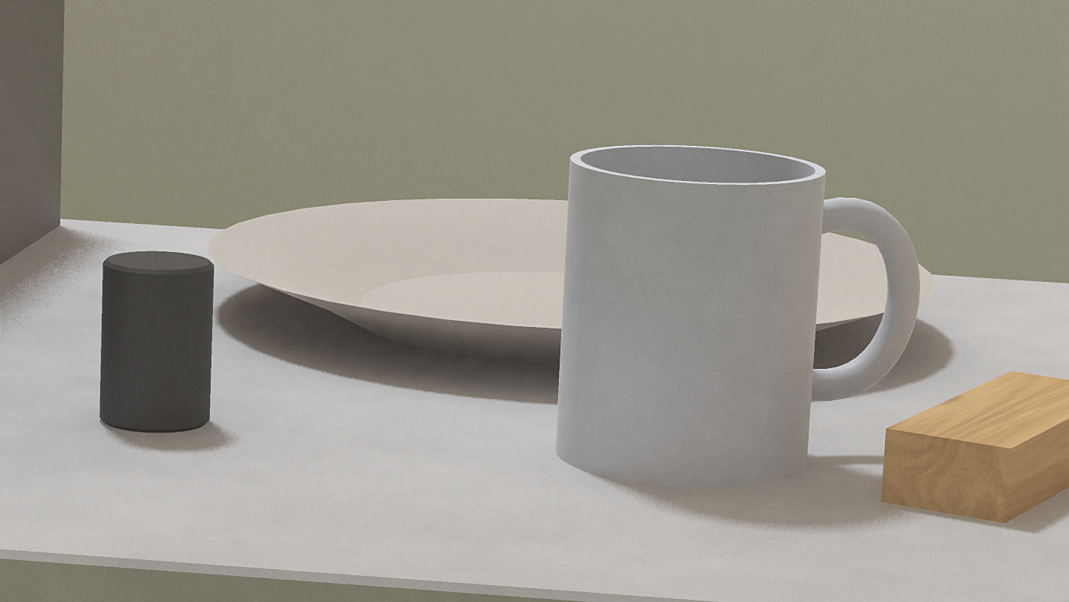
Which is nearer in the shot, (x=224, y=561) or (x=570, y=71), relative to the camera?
(x=224, y=561)

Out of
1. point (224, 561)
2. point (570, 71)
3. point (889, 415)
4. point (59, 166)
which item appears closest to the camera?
point (224, 561)

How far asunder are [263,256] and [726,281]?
29.5 cm

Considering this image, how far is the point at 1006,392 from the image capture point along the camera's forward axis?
39.59 inches

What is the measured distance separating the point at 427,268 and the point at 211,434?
26.9cm

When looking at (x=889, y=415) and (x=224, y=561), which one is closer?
(x=224, y=561)

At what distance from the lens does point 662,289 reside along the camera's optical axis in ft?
3.116

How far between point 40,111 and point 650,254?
1.383ft

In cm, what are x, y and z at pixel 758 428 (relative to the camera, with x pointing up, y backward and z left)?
(-3.7, -96.2, -6.6)

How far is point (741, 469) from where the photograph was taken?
3.156 ft

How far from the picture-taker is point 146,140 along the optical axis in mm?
4000

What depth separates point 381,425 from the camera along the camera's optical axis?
101.8 centimetres

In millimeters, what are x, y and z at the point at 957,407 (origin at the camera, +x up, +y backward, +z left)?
(-32, -981, -126)

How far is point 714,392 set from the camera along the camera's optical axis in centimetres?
95.5

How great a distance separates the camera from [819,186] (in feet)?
3.172

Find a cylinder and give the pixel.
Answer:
[156, 341]

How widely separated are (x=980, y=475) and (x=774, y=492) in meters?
0.061

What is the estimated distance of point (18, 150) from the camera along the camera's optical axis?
49.91 inches
